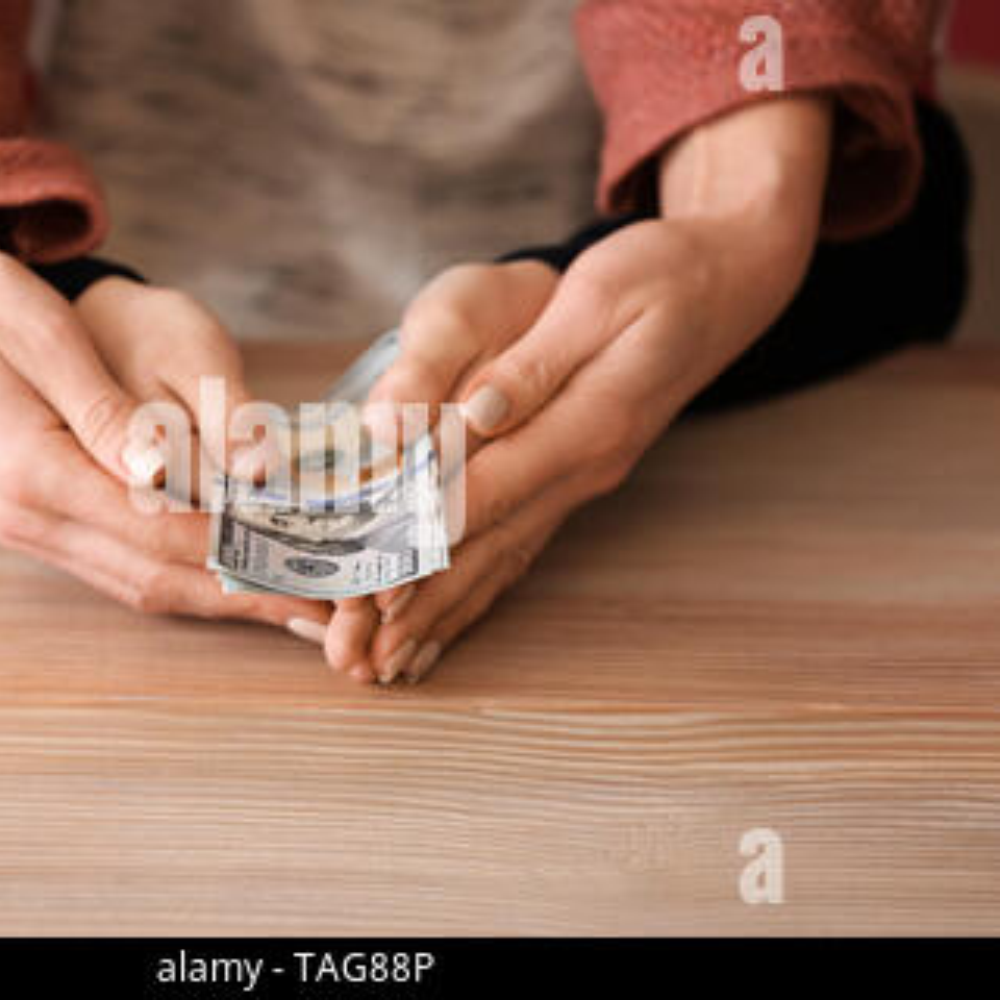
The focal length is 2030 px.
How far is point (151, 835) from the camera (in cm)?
52.7
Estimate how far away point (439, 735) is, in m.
0.54
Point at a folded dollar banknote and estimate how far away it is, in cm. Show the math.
Pixel: (332, 504)
Opposite edges: (226, 589), (429, 435)
Size in pixels = √((429 − 226)² + (589 − 435)²) = 255 px
Real size ≈ 7.0 cm
Distance = focal length × real size / size in pixels = 2030 × 7.0 / 255 = 55.7 cm
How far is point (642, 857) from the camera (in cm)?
52.6
